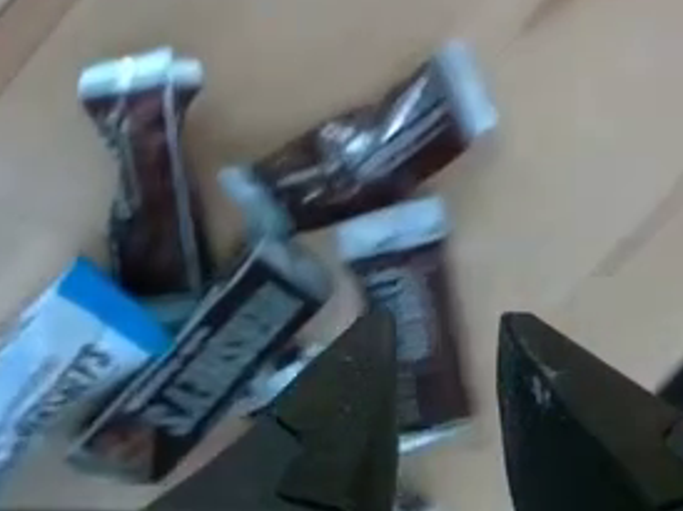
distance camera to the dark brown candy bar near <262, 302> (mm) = 224
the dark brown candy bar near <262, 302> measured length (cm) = 8.4
